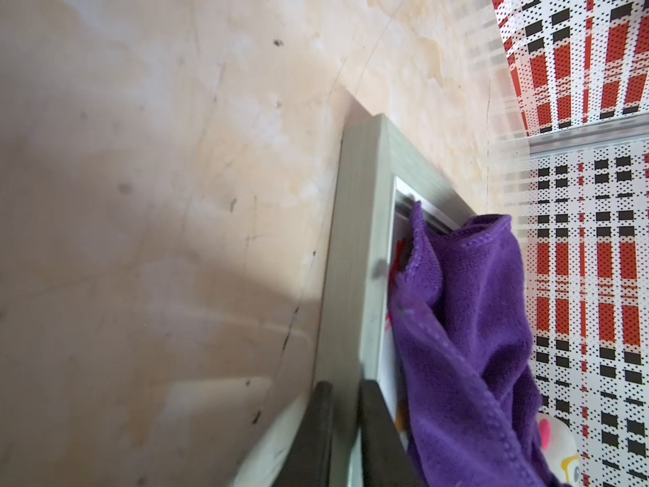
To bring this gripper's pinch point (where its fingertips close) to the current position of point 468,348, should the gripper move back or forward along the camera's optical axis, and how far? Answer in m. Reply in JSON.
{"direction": "forward", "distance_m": 0.021}

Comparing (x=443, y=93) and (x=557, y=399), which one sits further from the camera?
(x=557, y=399)

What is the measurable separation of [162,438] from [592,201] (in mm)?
800

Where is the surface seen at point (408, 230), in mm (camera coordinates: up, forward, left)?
(6, 137, -44)

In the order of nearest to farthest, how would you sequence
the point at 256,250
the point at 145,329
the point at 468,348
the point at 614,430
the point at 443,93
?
the point at 145,329 < the point at 256,250 < the point at 468,348 < the point at 443,93 < the point at 614,430

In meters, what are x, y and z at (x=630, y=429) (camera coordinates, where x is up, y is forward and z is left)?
(-0.325, 0.471, -0.571)

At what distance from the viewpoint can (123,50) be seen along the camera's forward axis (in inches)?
2.51

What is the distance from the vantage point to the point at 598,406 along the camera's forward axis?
504 mm

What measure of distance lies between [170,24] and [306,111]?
0.05 m

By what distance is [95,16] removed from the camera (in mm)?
61

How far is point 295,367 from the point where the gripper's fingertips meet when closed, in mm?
19

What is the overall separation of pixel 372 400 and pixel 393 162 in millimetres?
88

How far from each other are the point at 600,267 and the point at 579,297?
0.07m

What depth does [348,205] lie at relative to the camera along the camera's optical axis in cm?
10.8

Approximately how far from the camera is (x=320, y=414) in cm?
7.6

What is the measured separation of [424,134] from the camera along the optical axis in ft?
0.59

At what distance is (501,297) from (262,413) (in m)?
0.13

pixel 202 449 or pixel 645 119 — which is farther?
pixel 645 119

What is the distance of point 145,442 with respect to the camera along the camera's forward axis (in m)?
0.07

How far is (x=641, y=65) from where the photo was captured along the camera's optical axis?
1.372 ft

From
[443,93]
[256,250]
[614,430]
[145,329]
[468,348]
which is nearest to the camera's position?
[145,329]

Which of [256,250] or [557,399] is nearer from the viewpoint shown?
[256,250]

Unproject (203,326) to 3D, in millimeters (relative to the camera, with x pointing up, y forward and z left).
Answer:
(-21, 77, 33)

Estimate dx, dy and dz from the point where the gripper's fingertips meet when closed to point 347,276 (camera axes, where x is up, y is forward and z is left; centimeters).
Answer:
(3.8, 0.7, -0.3)

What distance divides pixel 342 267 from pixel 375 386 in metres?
0.04

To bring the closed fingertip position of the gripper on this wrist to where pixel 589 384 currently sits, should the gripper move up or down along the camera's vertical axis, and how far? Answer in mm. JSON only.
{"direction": "down", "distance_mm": 218}

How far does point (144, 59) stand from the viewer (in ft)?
0.22
